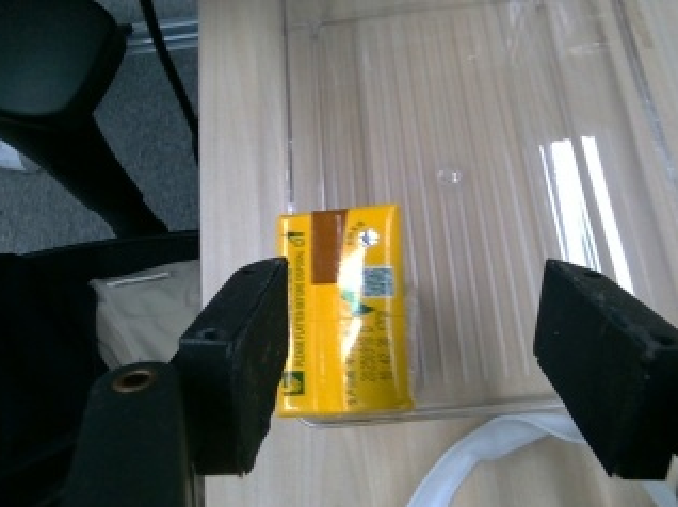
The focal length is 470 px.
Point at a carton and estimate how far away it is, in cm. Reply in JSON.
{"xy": [344, 309], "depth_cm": 13.8}
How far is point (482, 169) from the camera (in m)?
0.27
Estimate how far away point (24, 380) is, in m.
0.30
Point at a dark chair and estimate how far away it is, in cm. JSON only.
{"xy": [24, 64], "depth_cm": 26.6}
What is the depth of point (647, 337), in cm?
6.8
